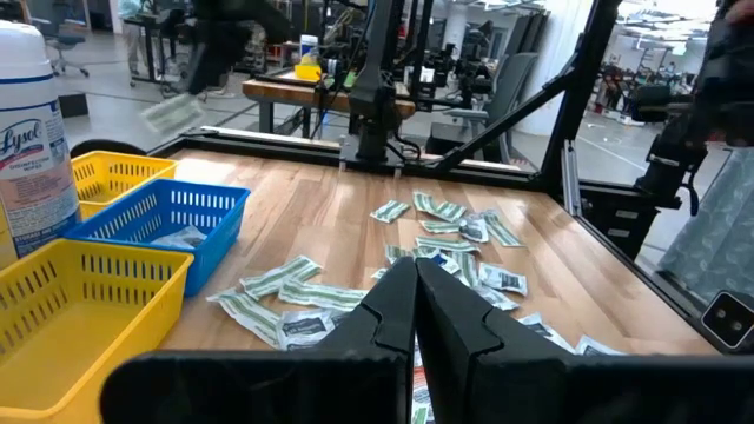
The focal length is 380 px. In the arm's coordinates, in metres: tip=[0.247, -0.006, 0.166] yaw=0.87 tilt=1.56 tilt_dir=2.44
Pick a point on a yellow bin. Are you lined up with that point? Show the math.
Yellow bin: at (92, 293)
Spot straight below the gripper: below the image
Error right in the image ≈ -0.236 m
Error up in the image ≈ 0.180 m
Image right, in the arm's axes = (cos(yaw), sin(yaw)) = (cos(0.87), sin(0.87)) = (0.645, 0.764)
Image up, in the arm's axes = (-sin(yaw), cos(yaw)) = (-0.764, 0.645)
Move = error right × image right + error up × image up = -0.236 × (0.645, 0.764) + 0.180 × (-0.764, 0.645) = (-0.290, -0.064) m
Target = tip + move = (0.247, -0.006) + (-0.290, -0.064) = (-0.043, -0.070) m
Length of the move = √((-0.290)² + (-0.064)²) = 0.297 m
Lined up (within 0.02 m)? 0.297 ≥ 0.02, so no
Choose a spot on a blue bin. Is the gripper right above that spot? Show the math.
Blue bin: at (171, 205)
Spot straight below the gripper: below the image
Error right in the image ≈ -0.244 m
Error up in the image ≈ 0.331 m
Image right, in the arm's axes = (cos(yaw), sin(yaw)) = (cos(0.87), sin(0.87)) = (0.645, 0.764)
Image up, in the arm's axes = (-sin(yaw), cos(yaw)) = (-0.764, 0.645)
Move = error right × image right + error up × image up = -0.244 × (0.645, 0.764) + 0.331 × (-0.764, 0.645) = (-0.410, 0.027) m
Target = tip + move = (0.247, -0.006) + (-0.410, 0.027) = (-0.163, 0.021) m
Length of the move = √((-0.410)² + 0.027²) = 0.411 m
Lined up (within 0.02 m)? 0.411 ≥ 0.02, so no
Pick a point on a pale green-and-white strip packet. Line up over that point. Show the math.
Pale green-and-white strip packet: at (302, 269)
Spot straight below the gripper: below the image
Error right in the image ≈ -0.075 m
Error up in the image ≈ 0.273 m
Image right, in the arm's axes = (cos(yaw), sin(yaw)) = (cos(0.87), sin(0.87)) = (0.645, 0.764)
Image up, in the arm's axes = (-sin(yaw), cos(yaw)) = (-0.764, 0.645)
Move = error right × image right + error up × image up = -0.075 × (0.645, 0.764) + 0.273 × (-0.764, 0.645) = (-0.257, 0.119) m
Target = tip + move = (0.247, -0.006) + (-0.257, 0.119) = (-0.010, 0.113) m
Length of the move = √((-0.257)² + 0.119²) = 0.283 m
Lined up to begin with (within 0.02 m)? 0.283 ≥ 0.02, so no
